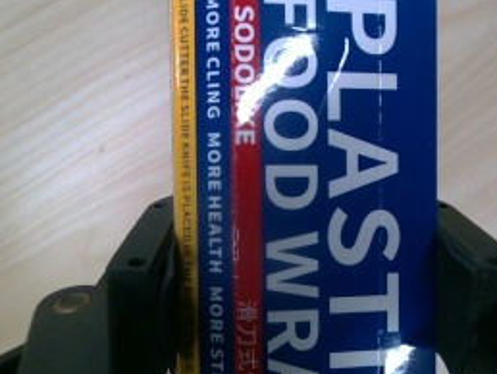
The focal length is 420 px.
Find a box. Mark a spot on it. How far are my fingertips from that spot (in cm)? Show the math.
Where the fingertips would meet: at (290, 226), depth ~ 11.4 cm
Box: at (303, 43), depth ~ 8.2 cm
Ahead = object depth - fingertip depth = 8.2 - 11.4 = -3.2 cm
Right of the fingertips ~ 0.0 cm
Down from the fingertips ~ -3.8 cm
Total distance = sqrt(ahead**2 + right**2 + down**2) = sqrt((-3.2)**2 + 0.0**2 + (-3.8)**2) = 5.0 cm
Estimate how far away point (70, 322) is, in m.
0.063
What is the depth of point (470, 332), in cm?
7.5
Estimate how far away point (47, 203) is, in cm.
19.8
